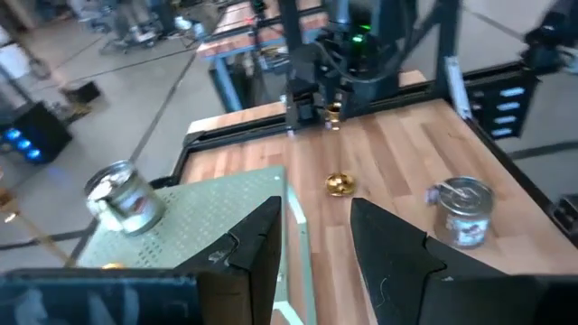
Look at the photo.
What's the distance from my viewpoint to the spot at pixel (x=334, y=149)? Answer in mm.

It's about 730mm away.

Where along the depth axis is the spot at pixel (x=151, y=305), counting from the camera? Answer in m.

The depth is 0.036m.

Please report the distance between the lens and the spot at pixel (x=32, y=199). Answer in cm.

The spot at pixel (x=32, y=199) sits about 244.6cm away.

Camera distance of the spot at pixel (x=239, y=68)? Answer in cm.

Around 229.4cm.

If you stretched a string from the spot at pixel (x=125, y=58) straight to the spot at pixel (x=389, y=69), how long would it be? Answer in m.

Straight line: 5.378m.

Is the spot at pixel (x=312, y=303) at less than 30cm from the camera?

no

